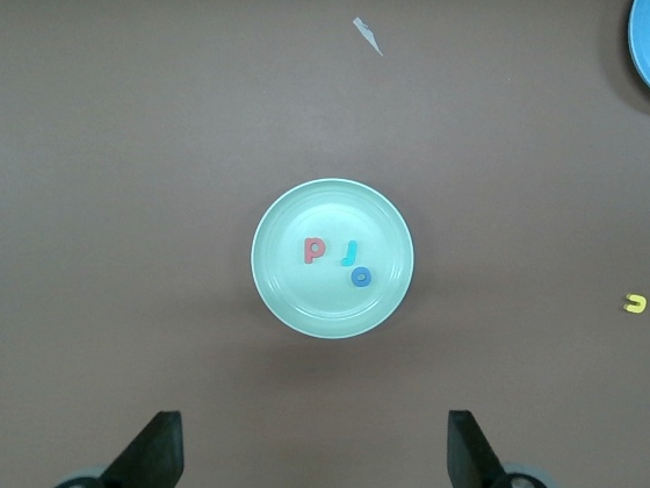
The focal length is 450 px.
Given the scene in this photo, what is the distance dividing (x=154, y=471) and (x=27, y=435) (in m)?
0.611

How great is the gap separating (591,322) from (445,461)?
0.893 ft

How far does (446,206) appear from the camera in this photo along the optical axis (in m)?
0.565

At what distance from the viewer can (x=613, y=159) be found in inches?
21.96

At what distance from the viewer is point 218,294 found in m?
0.579

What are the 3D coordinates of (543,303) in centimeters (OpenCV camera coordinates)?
(28.8, 7.9, 57.7)

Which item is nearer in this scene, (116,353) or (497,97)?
(497,97)

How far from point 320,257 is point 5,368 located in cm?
43.3

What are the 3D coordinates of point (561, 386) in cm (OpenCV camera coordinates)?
(31.9, 19.2, 58.8)

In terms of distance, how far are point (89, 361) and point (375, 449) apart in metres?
0.392

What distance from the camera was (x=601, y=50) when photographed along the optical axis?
21.41 inches

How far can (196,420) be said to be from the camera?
0.596m

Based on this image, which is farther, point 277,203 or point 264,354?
point 264,354

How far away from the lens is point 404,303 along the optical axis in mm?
578

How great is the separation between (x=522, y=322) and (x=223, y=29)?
1.729ft

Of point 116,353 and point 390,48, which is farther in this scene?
point 116,353

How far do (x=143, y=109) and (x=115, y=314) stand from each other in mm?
258

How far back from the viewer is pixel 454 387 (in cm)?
58.9

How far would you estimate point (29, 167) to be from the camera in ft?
1.853

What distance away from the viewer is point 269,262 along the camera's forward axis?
0.558 m

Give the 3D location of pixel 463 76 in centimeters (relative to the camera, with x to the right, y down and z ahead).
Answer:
(17.1, -20.7, 54.9)
